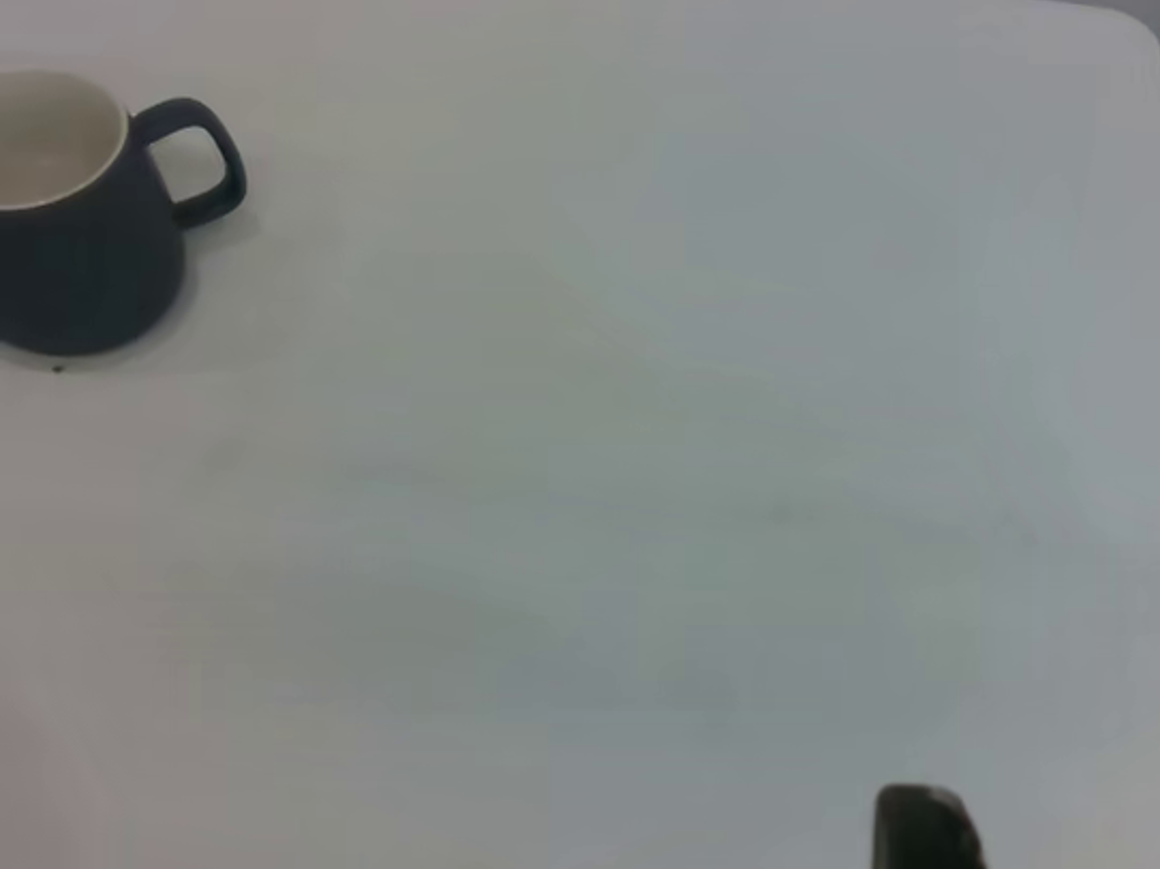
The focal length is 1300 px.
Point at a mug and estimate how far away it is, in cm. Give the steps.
Pixel: (93, 247)
Opposite edges: (123, 108), (123, 343)
Span in pixels = 343 - 108 = 235 px
Real span ≈ 9.6 cm
Distance = focal length * real span / span in pixels = 1300 * 9.6 / 235 = 53.1 cm
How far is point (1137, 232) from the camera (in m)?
0.632
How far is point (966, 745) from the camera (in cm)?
49.0
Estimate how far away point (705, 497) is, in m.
0.535
